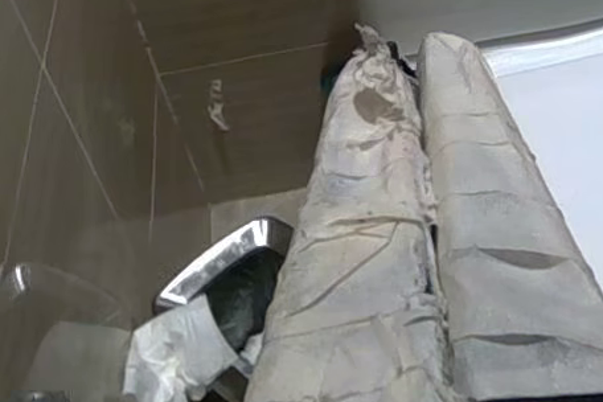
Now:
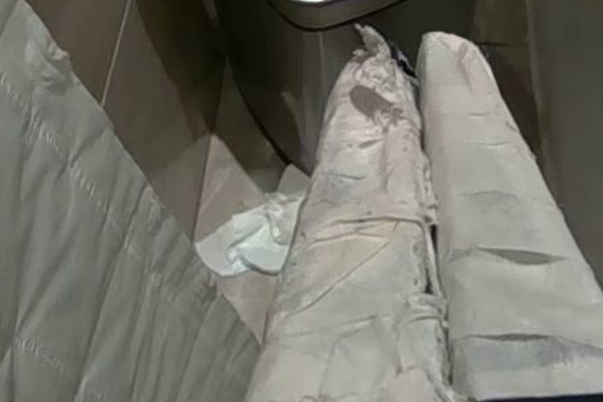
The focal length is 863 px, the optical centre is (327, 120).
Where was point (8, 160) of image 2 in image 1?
out of view
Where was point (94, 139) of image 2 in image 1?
out of view
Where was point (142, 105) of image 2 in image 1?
out of view
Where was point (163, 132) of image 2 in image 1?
out of view
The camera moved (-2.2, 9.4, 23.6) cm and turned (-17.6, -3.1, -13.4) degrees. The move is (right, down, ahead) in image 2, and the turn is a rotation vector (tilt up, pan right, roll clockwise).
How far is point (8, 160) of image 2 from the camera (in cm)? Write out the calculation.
In image 1: out of view, so can't triangulate
Depth ≈ 22.6 cm
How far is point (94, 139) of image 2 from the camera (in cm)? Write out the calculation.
In image 1: out of view, so can't triangulate
Depth ≈ 27.3 cm
